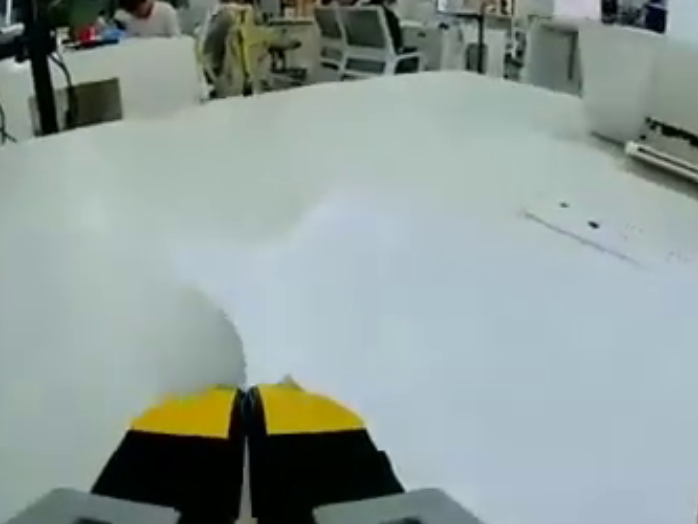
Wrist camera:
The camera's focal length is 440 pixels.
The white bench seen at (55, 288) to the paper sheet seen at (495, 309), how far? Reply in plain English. From the white bench seen at (55, 288) to the paper sheet seen at (495, 309) it is 23.1 cm.
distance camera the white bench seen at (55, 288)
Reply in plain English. The camera sees the white bench seen at (55, 288) at a depth of 19.9 cm.
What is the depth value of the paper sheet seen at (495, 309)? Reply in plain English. Measured from the camera, the paper sheet seen at (495, 309) is 21.6 cm away.
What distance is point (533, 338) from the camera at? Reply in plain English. The camera is separated from point (533, 338) by 19.7 cm.
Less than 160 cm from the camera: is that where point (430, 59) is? no
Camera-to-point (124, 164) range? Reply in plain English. Judging by eye, point (124, 164) is 35.5 cm from the camera.
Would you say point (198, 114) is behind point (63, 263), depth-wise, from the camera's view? yes
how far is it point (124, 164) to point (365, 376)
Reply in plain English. Measured point to point, point (124, 164) and point (365, 376) are 30.6 cm apart.
